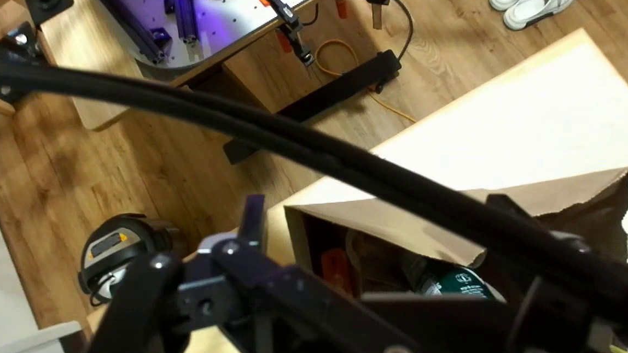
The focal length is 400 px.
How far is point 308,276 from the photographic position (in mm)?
96

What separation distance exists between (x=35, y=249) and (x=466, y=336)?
1.837m

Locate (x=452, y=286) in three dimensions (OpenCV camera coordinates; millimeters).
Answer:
(121, 96, 355)

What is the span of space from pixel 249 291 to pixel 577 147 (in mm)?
625

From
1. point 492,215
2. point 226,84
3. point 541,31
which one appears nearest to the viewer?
point 492,215

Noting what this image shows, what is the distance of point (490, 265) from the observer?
0.409 metres

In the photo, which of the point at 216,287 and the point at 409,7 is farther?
the point at 409,7

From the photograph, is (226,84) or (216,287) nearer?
(216,287)

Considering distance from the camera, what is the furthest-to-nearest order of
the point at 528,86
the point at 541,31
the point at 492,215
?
the point at 541,31 → the point at 528,86 → the point at 492,215

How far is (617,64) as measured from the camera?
4.375 ft

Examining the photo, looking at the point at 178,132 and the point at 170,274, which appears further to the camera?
the point at 178,132

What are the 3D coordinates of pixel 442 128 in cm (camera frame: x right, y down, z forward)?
(19.3, -7.3, 60.9)

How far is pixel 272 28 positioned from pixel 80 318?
1.358 meters

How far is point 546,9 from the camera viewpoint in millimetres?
1335

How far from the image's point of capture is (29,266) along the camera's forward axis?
1.519 meters

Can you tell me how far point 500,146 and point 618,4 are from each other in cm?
119.2

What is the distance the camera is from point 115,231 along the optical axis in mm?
1213

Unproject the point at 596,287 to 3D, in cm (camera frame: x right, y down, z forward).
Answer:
(6.6, 2.6, 9.6)

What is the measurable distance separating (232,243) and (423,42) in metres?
1.469

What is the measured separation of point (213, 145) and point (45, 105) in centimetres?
75.3

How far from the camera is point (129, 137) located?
1.540 metres

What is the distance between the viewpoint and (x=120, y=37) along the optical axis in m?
0.672

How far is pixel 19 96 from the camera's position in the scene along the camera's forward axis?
1.623 metres
